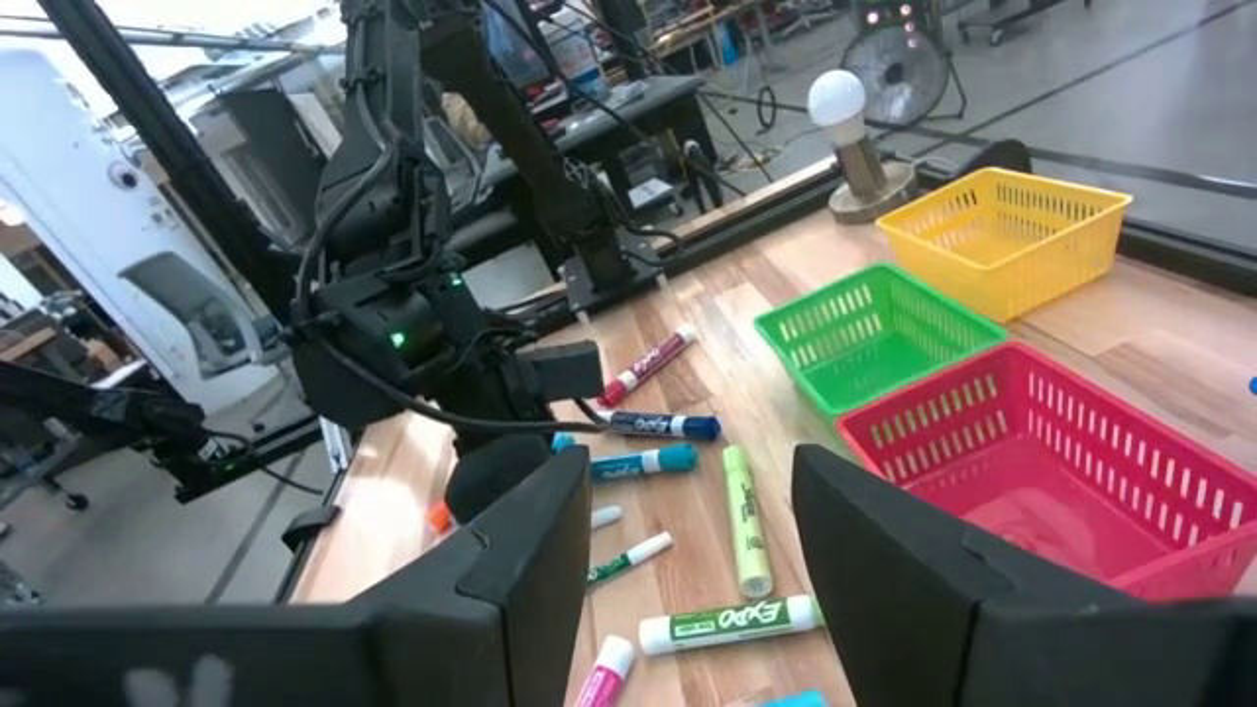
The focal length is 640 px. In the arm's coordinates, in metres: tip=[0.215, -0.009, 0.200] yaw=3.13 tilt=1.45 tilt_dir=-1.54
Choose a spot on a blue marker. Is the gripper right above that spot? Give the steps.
Blue marker: pixel (631, 423)
Going straight down, the gripper lands: below the image
Gap right in the image ≈ -0.089 m
Gap up in the image ≈ 0.352 m
Image right, in the arm's axes = (cos(yaw), sin(yaw)) = (cos(3.13), sin(3.13)) = (-1.000, 0.012)
Image up, in the arm's axes = (-sin(yaw), cos(yaw)) = (-0.012, -1.000)
Move = gap right · image right + gap up · image up = -0.089 · (-1.000, 0.012) + 0.352 · (-0.012, -1.000) = (0.085, -0.353) m
New position = tip + move = (0.215, -0.009) + (0.085, -0.353) = (0.300, -0.362) m
Distance to move = √(0.085² + (-0.353)²) = 0.363 m
Lined up (within 0.02 m)? 0.363 ≥ 0.02, so no
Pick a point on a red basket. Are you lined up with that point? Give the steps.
Red basket: pixel (1002, 438)
Going straight down, the gripper lands: below the image
Gap right in the image ≈ 0.141 m
Gap up in the image ≈ 0.214 m
Image right, in the arm's axes = (cos(yaw), sin(yaw)) = (cos(3.13), sin(3.13)) = (-1.000, 0.012)
Image up, in the arm's axes = (-sin(yaw), cos(yaw)) = (-0.012, -1.000)
Move = gap right · image right + gap up · image up = 0.141 · (-1.000, 0.012) + 0.214 · (-0.012, -1.000) = (-0.144, -0.212) m
New position = tip + move = (0.215, -0.009) + (-0.144, -0.212) = (0.071, -0.221) m
Distance to move = √((-0.144)² + (-0.212)²) = 0.256 m
Lined up (within 0.02 m)? 0.256 ≥ 0.02, so no
